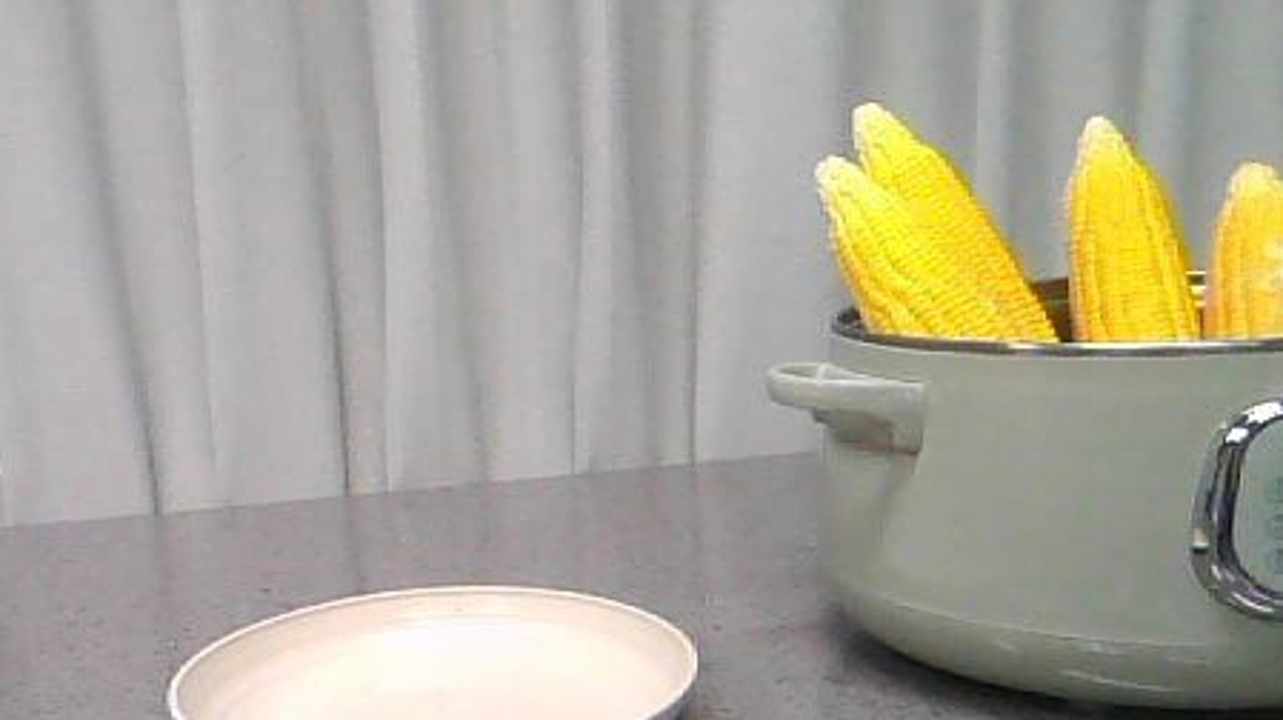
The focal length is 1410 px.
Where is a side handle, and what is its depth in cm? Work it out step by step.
Position in the image: (870, 412)
Edges: (768, 389), (922, 423)
Apparent size = √((922 − 768)² + (423 − 389)²) = 158 px
Physical size ≈ 5.7 cm
Distance from the camera = focal length × physical size / apparent size = 1410 × 5.7 / 158 = 50.9 cm
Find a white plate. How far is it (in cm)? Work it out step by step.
Position in the image: (438, 698)
Edges: (167, 700), (684, 700)
Apparent size = 684 − 167 = 517 px
Physical size ≈ 18.5 cm
Distance from the camera = focal length × physical size / apparent size = 1410 × 18.5 / 517 = 50.5 cm
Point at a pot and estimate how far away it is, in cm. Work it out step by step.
Position in the image: (1081, 521)
Edges: (1079, 345), (1103, 701)
Apparent size = √((1103 − 1079)² + (701 − 345)²) = 357 px
Physical size ≈ 12.2 cm
Distance from the camera = focal length × physical size / apparent size = 1410 × 12.2 / 357 = 48.2 cm
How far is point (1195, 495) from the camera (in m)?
0.452
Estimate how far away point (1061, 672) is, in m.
0.489
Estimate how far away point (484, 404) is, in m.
0.973
